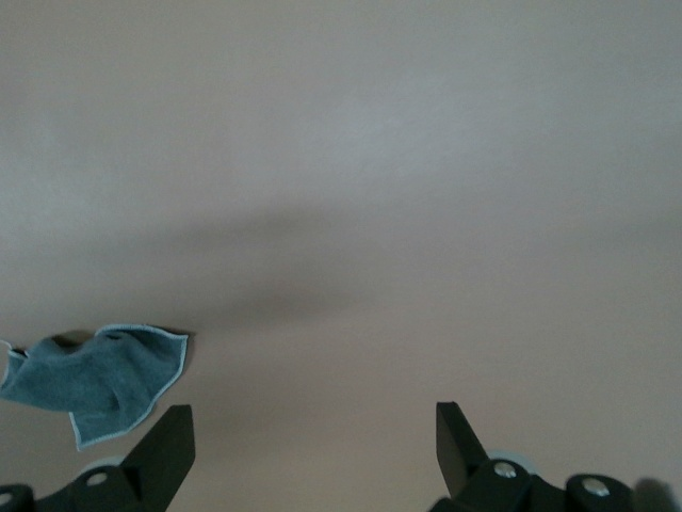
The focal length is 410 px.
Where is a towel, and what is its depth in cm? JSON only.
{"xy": [110, 379], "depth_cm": 50.7}
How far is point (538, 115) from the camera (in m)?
0.483
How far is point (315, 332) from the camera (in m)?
0.534
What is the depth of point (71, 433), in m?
0.557
